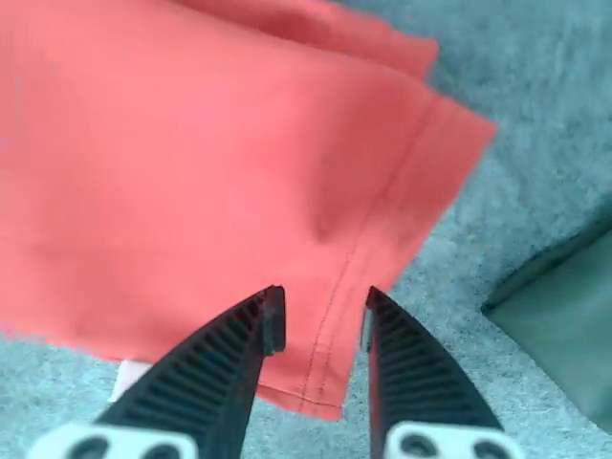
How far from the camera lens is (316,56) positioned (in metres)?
0.14

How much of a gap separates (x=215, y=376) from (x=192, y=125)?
0.10 metres

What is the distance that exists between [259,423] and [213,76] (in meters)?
0.18

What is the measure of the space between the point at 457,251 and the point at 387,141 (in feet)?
0.21

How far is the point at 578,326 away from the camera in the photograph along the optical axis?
0.18 metres

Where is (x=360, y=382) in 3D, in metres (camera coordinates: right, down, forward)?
(0.022, 0.077, 0.220)

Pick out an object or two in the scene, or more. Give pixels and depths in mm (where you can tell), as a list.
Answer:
- red shirt (192, 172)
- dark green shirt (564, 335): 180 mm

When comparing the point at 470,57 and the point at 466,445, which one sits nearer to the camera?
the point at 466,445

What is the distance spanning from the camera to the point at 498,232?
18.2cm

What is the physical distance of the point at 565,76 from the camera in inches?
6.08

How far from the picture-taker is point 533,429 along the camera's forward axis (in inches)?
9.20

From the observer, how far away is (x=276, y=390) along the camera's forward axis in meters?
0.22

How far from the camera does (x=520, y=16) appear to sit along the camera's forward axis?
14.7 centimetres

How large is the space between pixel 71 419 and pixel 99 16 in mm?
210

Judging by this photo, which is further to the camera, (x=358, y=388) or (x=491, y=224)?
(x=358, y=388)

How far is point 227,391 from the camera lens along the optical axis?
90mm

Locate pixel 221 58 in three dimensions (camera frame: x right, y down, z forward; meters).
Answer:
(-0.032, -0.057, 0.144)
